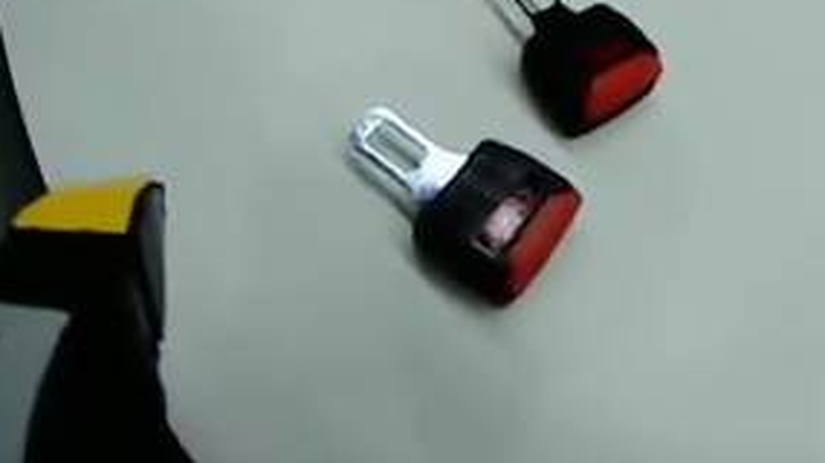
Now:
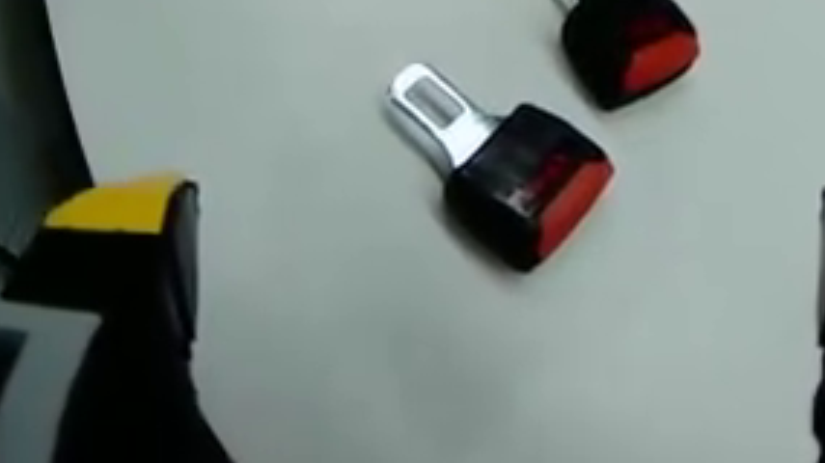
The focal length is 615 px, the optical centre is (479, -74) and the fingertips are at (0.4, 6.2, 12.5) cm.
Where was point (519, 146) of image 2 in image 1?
[484, 182]
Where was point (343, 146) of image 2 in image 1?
[308, 190]
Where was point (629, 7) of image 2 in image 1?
[587, 31]
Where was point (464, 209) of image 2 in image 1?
[435, 250]
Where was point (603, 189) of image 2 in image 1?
[572, 220]
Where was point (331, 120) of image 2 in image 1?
[295, 165]
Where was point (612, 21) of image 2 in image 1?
[570, 47]
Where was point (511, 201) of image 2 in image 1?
[478, 240]
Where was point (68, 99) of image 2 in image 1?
[34, 159]
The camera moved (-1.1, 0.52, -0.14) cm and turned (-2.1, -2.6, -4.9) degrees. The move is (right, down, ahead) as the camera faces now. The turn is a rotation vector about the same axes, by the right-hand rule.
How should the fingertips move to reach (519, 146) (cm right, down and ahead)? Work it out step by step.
In image 1: (484, 182)
Lens distortion: too large to triangulate
Depth ≈ 20.7 cm
Right of the camera ≈ 1.4 cm
Down from the camera ≈ 7.7 cm
Offset = (right, down, depth) − fingertips = (1.4, 7.7, 20.7) − (0.4, 6.2, 12.5) = (1.0, 1.5, 8.2) cm
Would the fingertips close on that exact spot? no
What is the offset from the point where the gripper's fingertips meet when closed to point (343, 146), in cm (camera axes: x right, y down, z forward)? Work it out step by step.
In image 1: (308, 190)
Lens distortion: too large to triangulate
Depth ≈ 22.0 cm
Right of the camera ≈ -5.2 cm
Down from the camera ≈ 8.4 cm
Offset = (right, down, depth) − fingertips = (-5.2, 8.4, 22.0) − (0.4, 6.2, 12.5) = (-5.6, 2.2, 9.5) cm
Would the fingertips close on that exact spot? no
